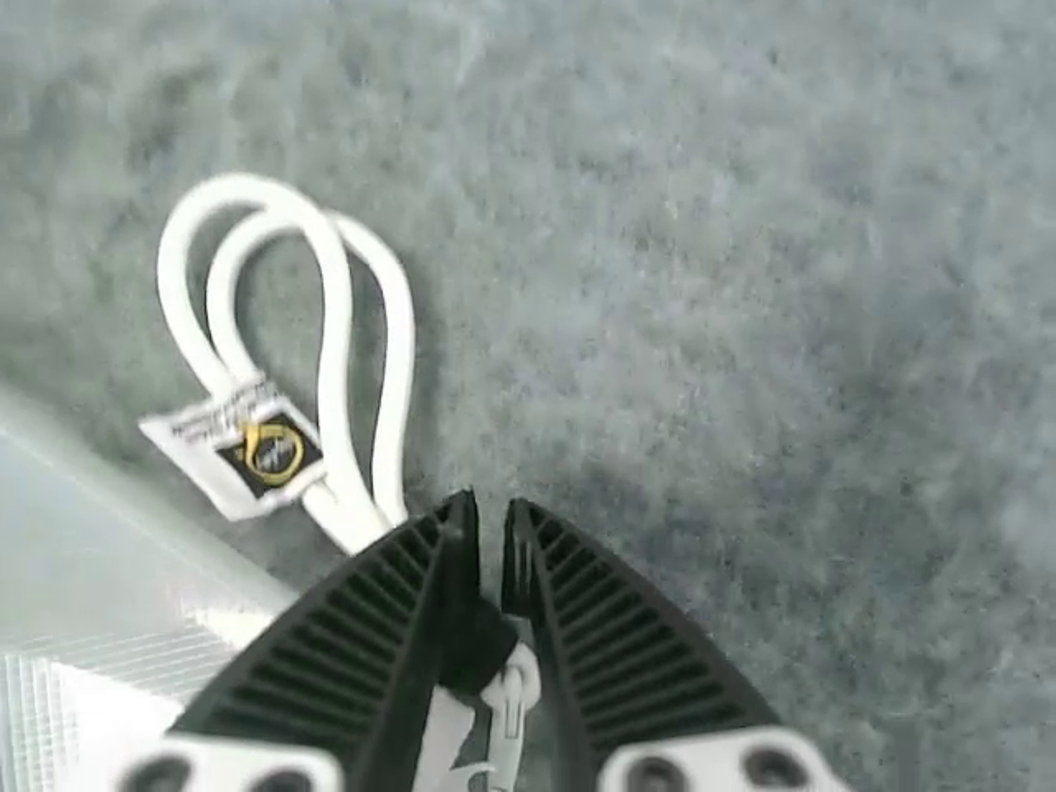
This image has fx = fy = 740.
Set the gripper width for the small tag at <248, 446>: how wide is it in centimeters?
2.8 cm
What distance is the small tag at <248, 446> from the camera at in centimeters?
15.0 cm
